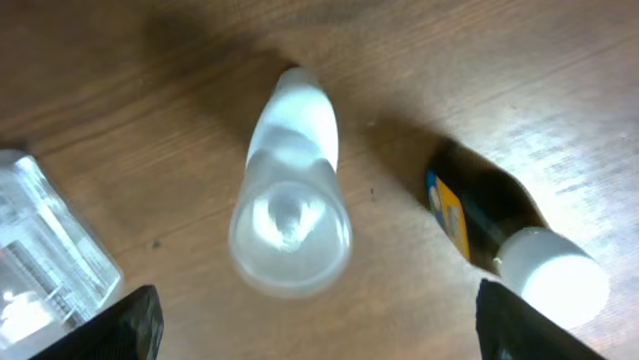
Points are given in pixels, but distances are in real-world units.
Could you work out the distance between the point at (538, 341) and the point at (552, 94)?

0.20 m

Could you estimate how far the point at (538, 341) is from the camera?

0.07 m

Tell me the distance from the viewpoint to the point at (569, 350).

0.07 m

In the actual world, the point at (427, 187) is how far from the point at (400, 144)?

0.03 m

